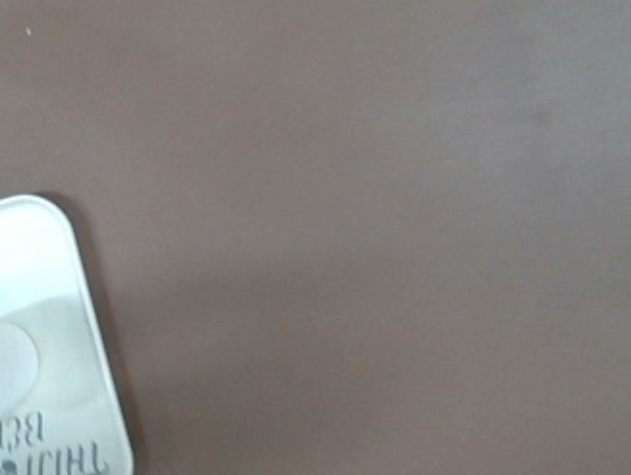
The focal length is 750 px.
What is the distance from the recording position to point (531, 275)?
0.47 meters

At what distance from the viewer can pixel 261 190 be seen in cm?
48.3

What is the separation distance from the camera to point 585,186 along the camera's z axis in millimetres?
466

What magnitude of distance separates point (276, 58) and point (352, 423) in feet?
0.78

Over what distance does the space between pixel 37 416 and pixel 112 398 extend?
60 mm

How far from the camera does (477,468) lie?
1.568ft

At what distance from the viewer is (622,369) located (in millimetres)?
468

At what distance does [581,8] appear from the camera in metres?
0.46

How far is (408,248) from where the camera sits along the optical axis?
1.563 ft

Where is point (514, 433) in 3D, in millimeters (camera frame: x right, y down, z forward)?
(124, 124, 475)

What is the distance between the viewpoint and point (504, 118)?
1.535 ft

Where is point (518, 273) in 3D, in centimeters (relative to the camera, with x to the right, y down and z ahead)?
(12.4, 2.3, 47.1)

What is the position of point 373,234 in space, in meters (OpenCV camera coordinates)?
(0.036, -0.001, 0.478)

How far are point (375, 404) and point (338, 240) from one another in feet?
0.36

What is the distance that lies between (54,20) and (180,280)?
192 millimetres

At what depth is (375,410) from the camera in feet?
1.58

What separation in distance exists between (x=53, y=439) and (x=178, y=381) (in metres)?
0.10

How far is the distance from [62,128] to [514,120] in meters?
0.29
